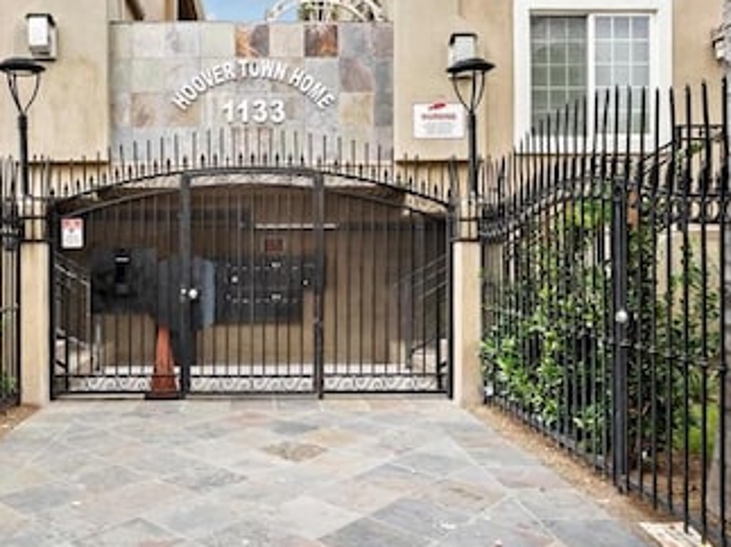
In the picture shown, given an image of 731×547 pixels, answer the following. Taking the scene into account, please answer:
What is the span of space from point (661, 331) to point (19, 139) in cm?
690

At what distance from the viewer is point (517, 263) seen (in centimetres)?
724

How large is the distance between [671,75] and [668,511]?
6412 mm

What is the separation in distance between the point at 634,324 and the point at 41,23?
6.97 m

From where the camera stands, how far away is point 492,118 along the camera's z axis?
918 cm

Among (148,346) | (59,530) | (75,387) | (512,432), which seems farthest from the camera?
(148,346)

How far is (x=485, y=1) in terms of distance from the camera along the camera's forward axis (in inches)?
359

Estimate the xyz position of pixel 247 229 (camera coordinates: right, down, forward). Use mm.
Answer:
(-1608, -599, 9570)

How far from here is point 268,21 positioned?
28.4ft

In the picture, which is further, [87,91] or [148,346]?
[148,346]

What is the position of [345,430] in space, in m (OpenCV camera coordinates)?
(-0.21, 1.43, 6.68)

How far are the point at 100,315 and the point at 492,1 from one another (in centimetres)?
628

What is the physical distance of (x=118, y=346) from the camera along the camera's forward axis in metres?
9.41

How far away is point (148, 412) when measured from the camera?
716 centimetres

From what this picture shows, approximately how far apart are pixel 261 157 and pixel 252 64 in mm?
1139

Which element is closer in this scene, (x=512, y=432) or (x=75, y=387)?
(x=512, y=432)

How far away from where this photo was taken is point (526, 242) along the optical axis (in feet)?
23.2

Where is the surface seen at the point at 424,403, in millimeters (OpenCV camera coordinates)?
(594, 1387, 7960)

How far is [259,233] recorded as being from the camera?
943 centimetres

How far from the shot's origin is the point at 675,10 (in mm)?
9488

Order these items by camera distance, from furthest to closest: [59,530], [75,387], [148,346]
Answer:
[148,346]
[75,387]
[59,530]

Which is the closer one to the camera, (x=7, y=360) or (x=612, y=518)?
(x=612, y=518)

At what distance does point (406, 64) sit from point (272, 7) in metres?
2.16
